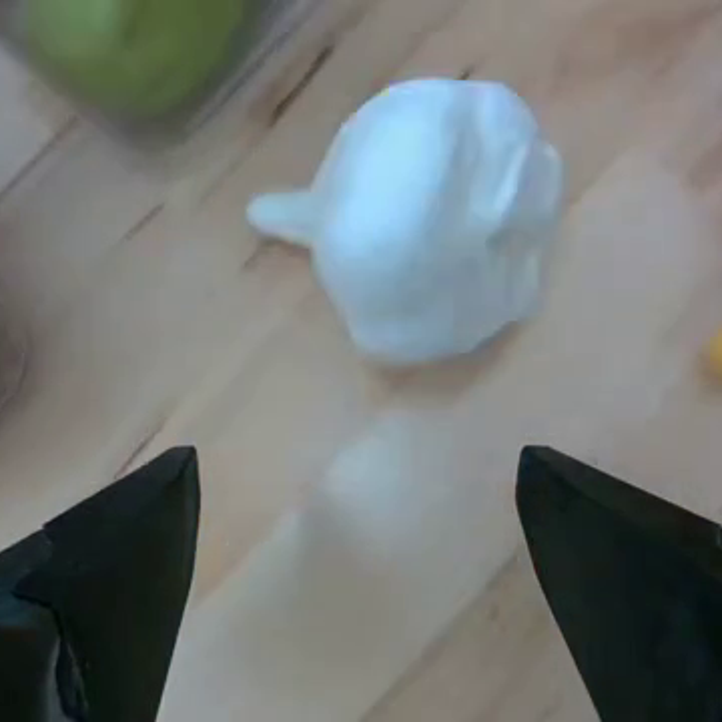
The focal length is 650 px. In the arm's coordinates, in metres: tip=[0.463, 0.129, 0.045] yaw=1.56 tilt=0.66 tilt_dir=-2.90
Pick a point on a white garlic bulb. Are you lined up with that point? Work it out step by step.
White garlic bulb: pixel (424, 213)
Going straight down, the gripper lands at: (380, 502)
Error right in the image: about 0.013 m
Error up in the image: about 0.051 m
Image right, in the arm's axes = (cos(yaw), sin(yaw)) = (cos(1.56), sin(1.56)) = (0.011, 1.000)
Image up, in the arm's axes = (-sin(yaw), cos(yaw)) = (-1.000, 0.011)
Move = error right * image right + error up * image up = 0.013 * (0.011, 1.000) + 0.051 * (-1.000, 0.011) = (-0.051, 0.014) m
Target = tip + move = (0.463, 0.129) + (-0.051, 0.014) = (0.412, 0.143) m
Distance to move = sqrt((-0.051)^2 + 0.014^2) = 0.053 m
Lined up (within 0.02 m)? 0.053 >= 0.02, so no
